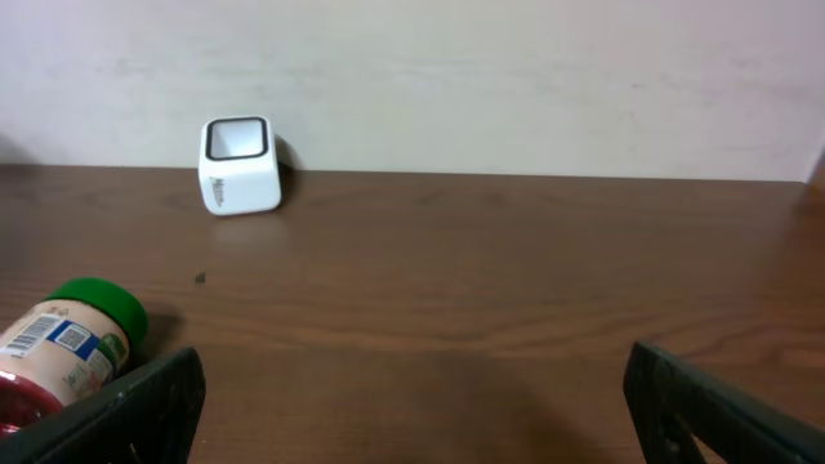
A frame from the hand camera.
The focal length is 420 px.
The side offset from the fingertips to the jar @ <65, 342> works out to 8.0 inches to the left.
The z-distance from the camera to the scanner @ <239, 164> is 18.7 inches.
Looking down the gripper's axis, the fingertips are behind the jar @ <65, 342> by 4.8 inches.
With the gripper as reference, the scanner @ <239, 164> sits to the left.
